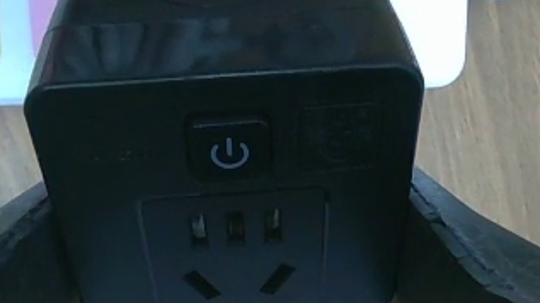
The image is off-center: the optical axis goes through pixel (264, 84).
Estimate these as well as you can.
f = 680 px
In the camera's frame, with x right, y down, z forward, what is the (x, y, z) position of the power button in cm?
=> (-0.5, 1.0, 10.4)
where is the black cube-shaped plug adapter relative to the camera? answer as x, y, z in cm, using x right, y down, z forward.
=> (-0.6, 0.2, 9.9)
